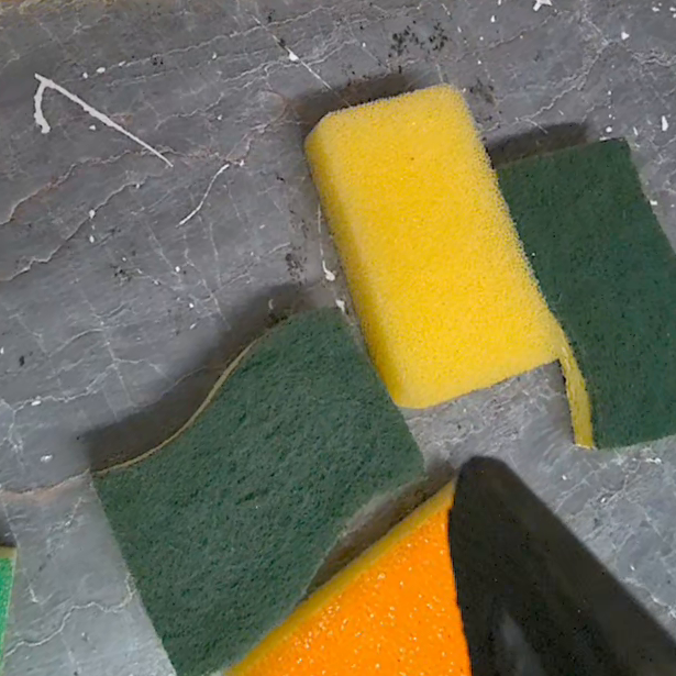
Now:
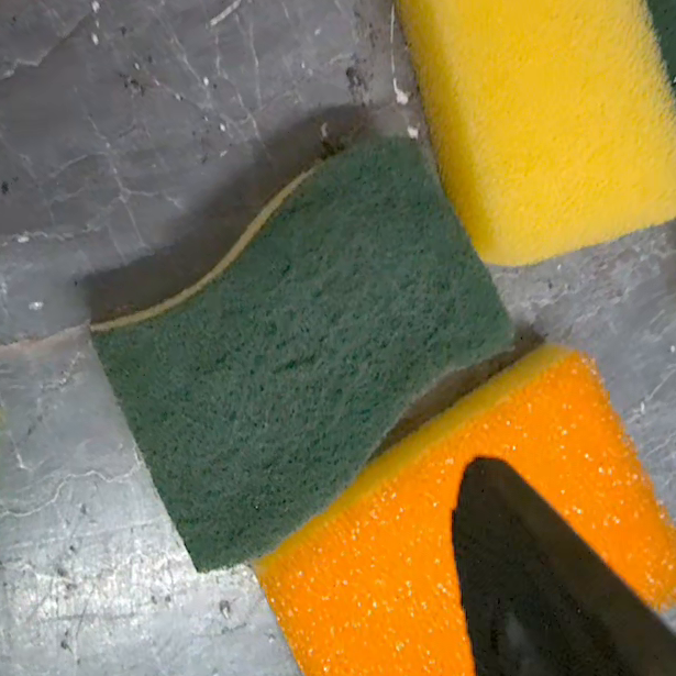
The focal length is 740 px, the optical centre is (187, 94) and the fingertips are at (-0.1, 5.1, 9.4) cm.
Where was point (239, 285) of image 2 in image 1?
[206, 431]
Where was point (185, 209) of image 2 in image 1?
[163, 373]
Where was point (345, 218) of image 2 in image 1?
[287, 373]
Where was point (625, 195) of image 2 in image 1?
[502, 346]
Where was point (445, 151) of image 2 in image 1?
[363, 317]
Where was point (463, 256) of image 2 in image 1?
[380, 401]
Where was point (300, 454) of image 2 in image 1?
[260, 573]
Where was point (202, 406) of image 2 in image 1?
[181, 534]
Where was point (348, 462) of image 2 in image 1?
[299, 578]
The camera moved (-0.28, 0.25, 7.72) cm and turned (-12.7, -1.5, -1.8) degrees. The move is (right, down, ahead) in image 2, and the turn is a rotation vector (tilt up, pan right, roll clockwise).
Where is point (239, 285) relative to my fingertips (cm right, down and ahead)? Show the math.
In image 1: (206, 431)
Lens distortion: small, but non-square pixels can throw off triangulation
Depth by eye ≈ 20.6 cm
Right of the camera ≈ 1.4 cm
Down from the camera ≈ 5.0 cm
From the fingertips = (right, down, depth) − fingertips = (1.4, 5.0, 20.6) − (-0.1, 5.1, 9.4) = (1.5, -0.1, 11.2) cm
Between the fingers? no
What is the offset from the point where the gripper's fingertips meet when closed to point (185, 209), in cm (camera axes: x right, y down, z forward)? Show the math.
In image 1: (163, 373)
Lens distortion: small, but non-square pixels can throw off triangulation
Depth by eye ≈ 22.9 cm
Right of the camera ≈ -0.1 cm
Down from the camera ≈ 3.3 cm
From the fingertips = (right, down, depth) − fingertips = (-0.1, 3.3, 22.9) − (-0.1, 5.1, 9.4) = (0.0, -1.8, 13.5) cm
Between the fingers? no
